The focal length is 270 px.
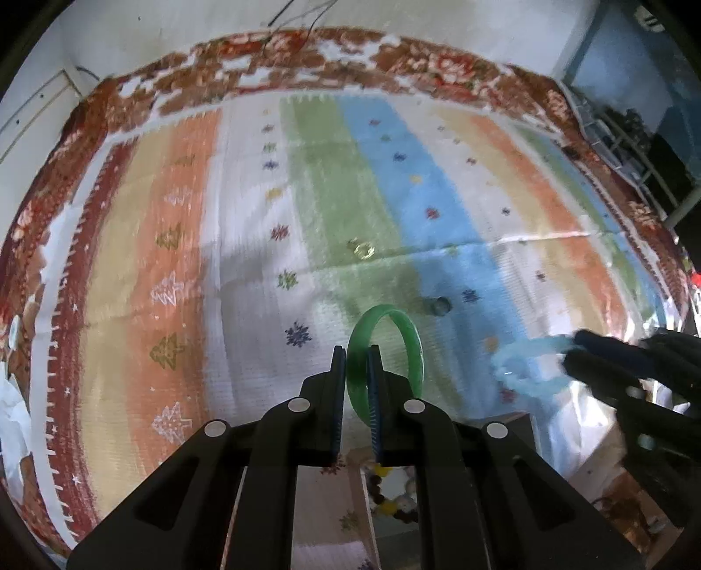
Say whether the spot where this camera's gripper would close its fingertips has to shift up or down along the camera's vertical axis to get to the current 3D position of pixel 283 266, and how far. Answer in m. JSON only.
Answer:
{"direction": "up", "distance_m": 0.058}

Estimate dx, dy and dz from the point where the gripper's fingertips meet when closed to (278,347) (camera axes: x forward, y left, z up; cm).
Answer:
(9.9, 6.8, -1.7)

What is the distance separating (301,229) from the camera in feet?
0.95

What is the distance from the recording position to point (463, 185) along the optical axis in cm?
36.8

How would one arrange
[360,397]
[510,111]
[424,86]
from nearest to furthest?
[360,397] → [424,86] → [510,111]

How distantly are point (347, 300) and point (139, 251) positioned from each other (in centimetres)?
26.0

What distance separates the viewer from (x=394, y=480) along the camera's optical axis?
184 millimetres

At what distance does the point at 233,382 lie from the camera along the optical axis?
0.675ft

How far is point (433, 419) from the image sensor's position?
0.07m

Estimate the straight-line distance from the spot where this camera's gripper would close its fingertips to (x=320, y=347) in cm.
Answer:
11.1

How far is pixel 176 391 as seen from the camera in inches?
7.42

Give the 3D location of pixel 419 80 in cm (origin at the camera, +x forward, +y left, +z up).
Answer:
(58.1, -18.4, 59.3)

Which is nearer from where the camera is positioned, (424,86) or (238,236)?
(238,236)

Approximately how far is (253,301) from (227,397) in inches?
3.67

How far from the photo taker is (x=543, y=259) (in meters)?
0.34

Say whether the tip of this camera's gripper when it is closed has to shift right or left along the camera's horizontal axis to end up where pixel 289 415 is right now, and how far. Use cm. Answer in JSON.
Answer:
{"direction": "left", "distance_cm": 2.0}

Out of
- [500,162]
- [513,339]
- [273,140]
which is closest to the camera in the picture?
[513,339]

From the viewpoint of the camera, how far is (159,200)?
11.03 inches

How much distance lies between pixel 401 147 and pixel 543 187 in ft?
1.07

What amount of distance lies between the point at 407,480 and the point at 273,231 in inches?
11.06

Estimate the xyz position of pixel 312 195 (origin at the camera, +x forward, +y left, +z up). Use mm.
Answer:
(313, 52, 115)

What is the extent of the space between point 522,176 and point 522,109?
557 millimetres

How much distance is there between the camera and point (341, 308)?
0.26 metres

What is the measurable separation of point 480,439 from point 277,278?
233mm

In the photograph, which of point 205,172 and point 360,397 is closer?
point 360,397

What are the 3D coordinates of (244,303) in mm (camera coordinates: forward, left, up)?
(242, 106, -13)

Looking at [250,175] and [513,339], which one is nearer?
[513,339]
